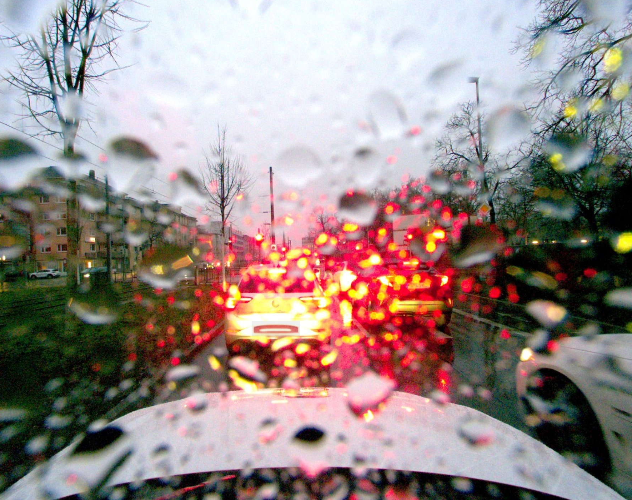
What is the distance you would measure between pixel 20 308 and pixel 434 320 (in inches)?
551

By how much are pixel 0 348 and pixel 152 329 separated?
2.54 meters

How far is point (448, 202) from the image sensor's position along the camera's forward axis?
1496 centimetres

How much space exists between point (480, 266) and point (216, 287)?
41.1ft

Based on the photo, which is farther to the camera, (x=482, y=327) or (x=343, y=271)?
(x=343, y=271)

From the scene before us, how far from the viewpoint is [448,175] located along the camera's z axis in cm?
1478

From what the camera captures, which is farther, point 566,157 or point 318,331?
point 566,157

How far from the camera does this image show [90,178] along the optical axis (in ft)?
15.5

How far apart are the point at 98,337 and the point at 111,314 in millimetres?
3340

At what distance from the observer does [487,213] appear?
47.4ft

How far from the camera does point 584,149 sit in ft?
24.7

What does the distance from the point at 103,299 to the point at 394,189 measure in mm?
12884

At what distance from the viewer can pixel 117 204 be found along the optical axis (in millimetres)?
68984

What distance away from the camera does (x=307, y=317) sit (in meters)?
5.22

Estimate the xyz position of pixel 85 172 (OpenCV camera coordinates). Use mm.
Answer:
(-3332, -1096, 4828)

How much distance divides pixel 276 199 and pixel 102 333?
2566 centimetres

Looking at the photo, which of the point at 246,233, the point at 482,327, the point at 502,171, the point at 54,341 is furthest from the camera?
the point at 246,233

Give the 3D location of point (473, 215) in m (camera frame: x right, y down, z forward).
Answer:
(6.42, -1.37, 14.64)

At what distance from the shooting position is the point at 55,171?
15.0 ft

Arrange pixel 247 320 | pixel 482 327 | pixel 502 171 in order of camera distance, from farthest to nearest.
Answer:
pixel 502 171, pixel 482 327, pixel 247 320

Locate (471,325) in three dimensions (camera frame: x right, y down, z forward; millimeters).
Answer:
(3337, 1619, 7663)

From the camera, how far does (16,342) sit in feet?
20.0

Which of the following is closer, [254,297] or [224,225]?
[254,297]
